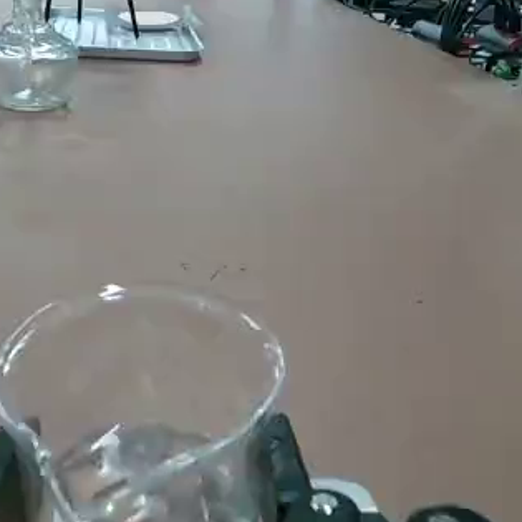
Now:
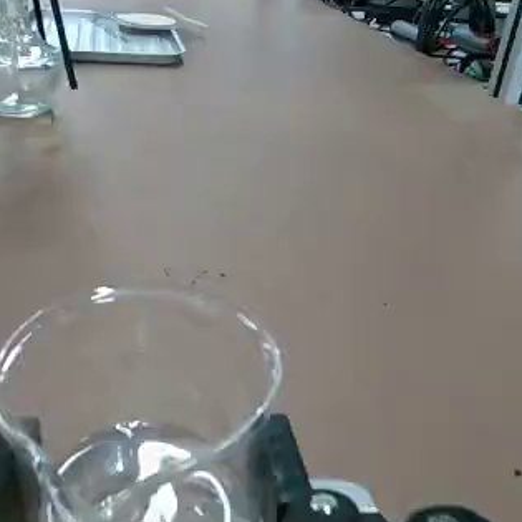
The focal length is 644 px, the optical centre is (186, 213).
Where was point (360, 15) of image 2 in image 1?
[380, 16]
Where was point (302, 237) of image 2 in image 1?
[328, 232]
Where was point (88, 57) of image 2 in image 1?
[105, 53]
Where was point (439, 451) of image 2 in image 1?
[487, 461]
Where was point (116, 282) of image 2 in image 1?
[126, 279]
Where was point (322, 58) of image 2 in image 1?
[343, 57]
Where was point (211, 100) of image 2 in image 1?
[229, 96]
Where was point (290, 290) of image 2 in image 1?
[317, 286]
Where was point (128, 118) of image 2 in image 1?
[144, 113]
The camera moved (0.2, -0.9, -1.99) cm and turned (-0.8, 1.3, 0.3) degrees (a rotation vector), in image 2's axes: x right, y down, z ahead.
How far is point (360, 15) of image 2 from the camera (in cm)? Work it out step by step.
In image 1: (380, 16)
Lens distortion: small
Without the rotation = (380, 16) rotated by (0.8, -1.3, -0.3) degrees = (364, 6)
Disparity in y = 6 - 15 = -9 px, too small to triangulate
Depth ≈ 125.2 cm
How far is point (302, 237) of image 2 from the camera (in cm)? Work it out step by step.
In image 1: (328, 232)
Lens distortion: small
Without the rotation = (328, 232) rotated by (0.8, -1.3, -0.3) degrees = (313, 222)
Disparity in y = 222 - 237 = -15 px
Pixels from centre = 222 - 213 = 9 px
Depth = (focal length × move down - pixels from centre × move ahead) / disparity = (644 × (-0.9) - 9 × (-1.99)) / (-15) = (-579.6 - (-17.91)) / (-15) = -561.69 / (-15) = 37.4 cm
